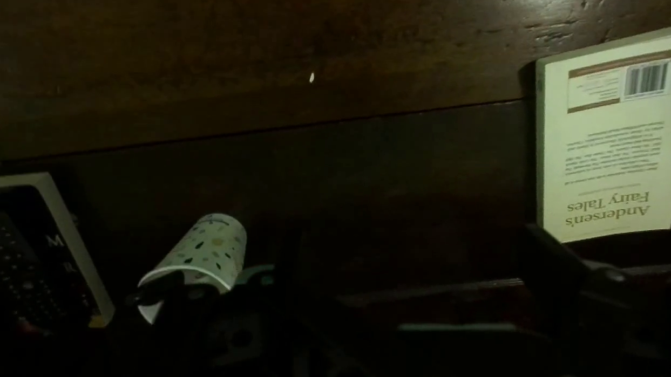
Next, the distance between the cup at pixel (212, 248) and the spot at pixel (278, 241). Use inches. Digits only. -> 3.8
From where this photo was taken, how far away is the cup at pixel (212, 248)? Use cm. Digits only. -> 37.3
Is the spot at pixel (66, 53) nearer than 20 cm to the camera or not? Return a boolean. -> False
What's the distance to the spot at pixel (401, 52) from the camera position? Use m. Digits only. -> 0.362
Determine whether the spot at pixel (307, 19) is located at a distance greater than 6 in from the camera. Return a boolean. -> True
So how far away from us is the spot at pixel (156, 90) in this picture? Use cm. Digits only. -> 38.1
